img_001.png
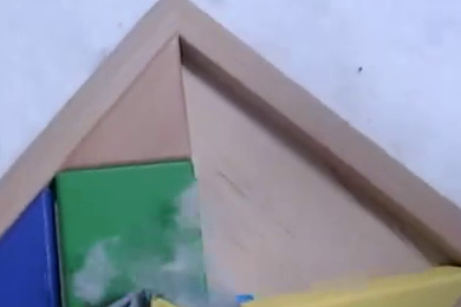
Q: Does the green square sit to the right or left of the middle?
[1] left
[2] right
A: [1] left
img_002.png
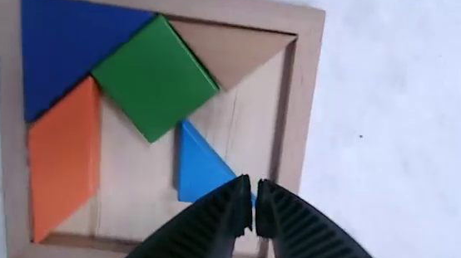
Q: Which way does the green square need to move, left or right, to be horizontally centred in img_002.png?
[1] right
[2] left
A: [1] right
